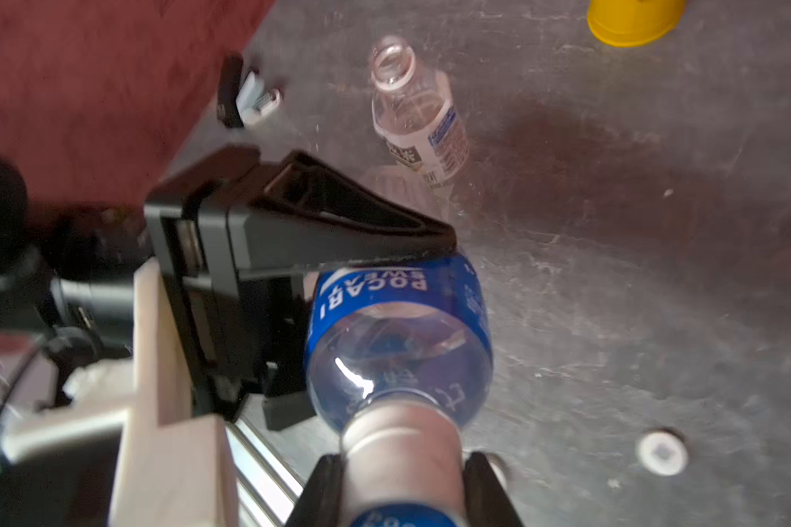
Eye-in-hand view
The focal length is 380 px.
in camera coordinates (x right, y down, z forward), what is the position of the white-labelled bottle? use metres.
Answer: (0.013, -0.094, 0.268)
